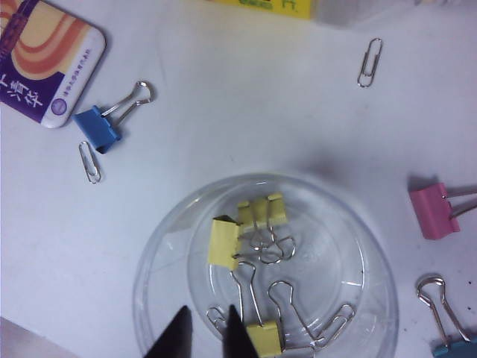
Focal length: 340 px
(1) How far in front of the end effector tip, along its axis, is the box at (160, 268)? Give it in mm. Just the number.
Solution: 78
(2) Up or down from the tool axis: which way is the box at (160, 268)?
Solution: down
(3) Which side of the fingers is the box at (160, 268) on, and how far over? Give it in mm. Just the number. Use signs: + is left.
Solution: +41
